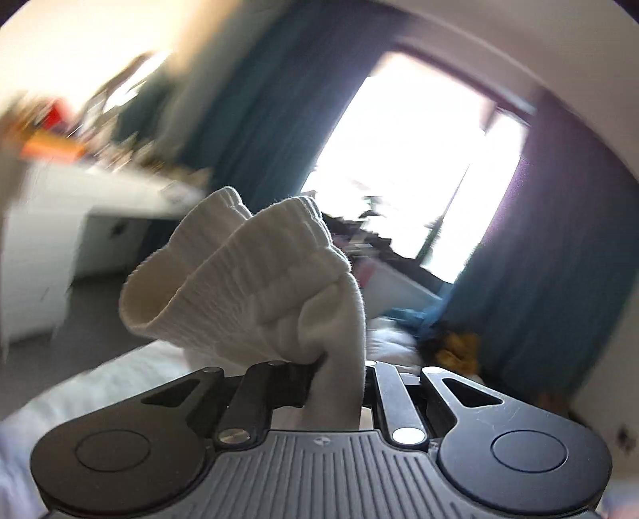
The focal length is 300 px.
**Work out how far point (422, 200) is from the camera's viewpoint.**
Roughly 1.80 m

**Now find how far point (276, 31) is from the white desk seen at (100, 208).**
Roughly 1.72 m

**Please report the distance between the lens and the white desk seen at (100, 208).**
Roughly 0.94 m

**What depth would a depth sensor at the camera report for point (256, 115)?**
Roughly 1.74 m

**Need depth of point (359, 104) from the camera.**
Roughly 1.76 m

**Please report the distance between the lens and point (307, 50).**
Roughly 1.60 m

**Estimate depth: point (276, 31).**
Roughly 1.59 m

